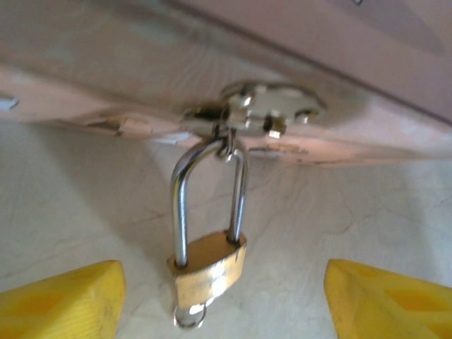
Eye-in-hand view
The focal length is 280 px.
What lateral offset do the fingertips have to make up to be aligned with the brass padlock located at (208, 267) in centimetres?
Answer:
left 0.5
Find how much the brass padlock located at (208, 267) is above or below the end effector axis, per the wrist camera. In centimetres, please.
Answer:
up 0.2
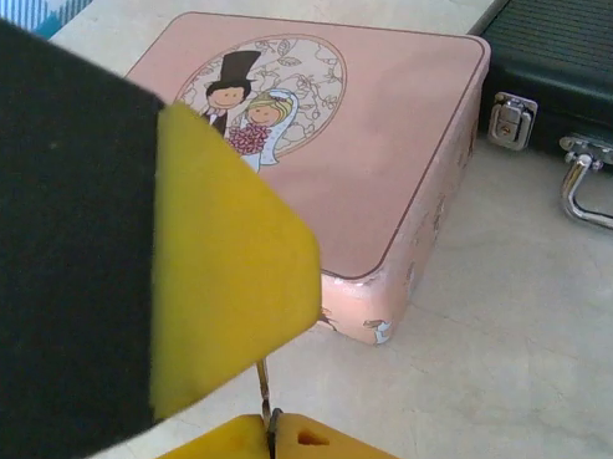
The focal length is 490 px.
What lateral offset do the fingertips have to make up to be aligned with the tin located at (369, 134) in centimetres?
Answer:
right 5.6
Find how much the tin located at (369, 134) is above or below the end effector axis, per the wrist camera. In centimetres, please.
Answer:
up 1.6
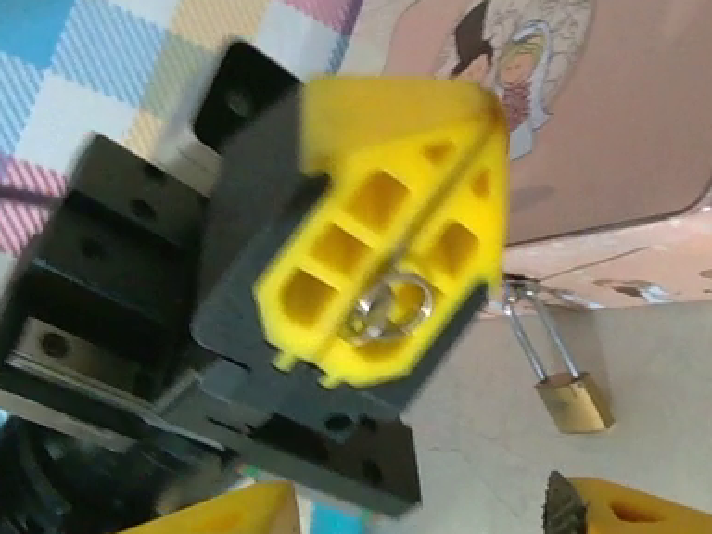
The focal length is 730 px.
What lateral offset do the fingertips have to make up to be aligned with the key located at (390, 301) in centimetres?
Answer:
left 0.6
Find how much the pink tin located at (646, 75) is above or below the end effector axis, per the wrist camera. In centimetres, please.
Answer:
up 1.4
